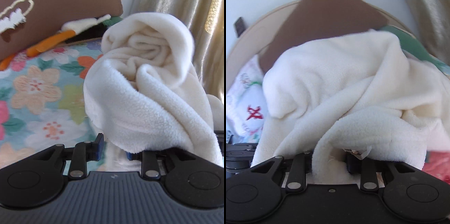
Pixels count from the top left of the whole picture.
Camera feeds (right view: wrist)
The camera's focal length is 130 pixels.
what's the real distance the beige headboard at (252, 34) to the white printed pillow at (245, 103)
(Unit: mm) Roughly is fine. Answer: It comes to 442 mm.
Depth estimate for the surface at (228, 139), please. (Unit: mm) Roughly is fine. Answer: The camera is 1134 mm from the surface at (228, 139).
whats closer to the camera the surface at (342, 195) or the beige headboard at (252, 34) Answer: Should be the surface at (342, 195).
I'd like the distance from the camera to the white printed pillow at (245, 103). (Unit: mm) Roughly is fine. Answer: I'd estimate 661 mm.
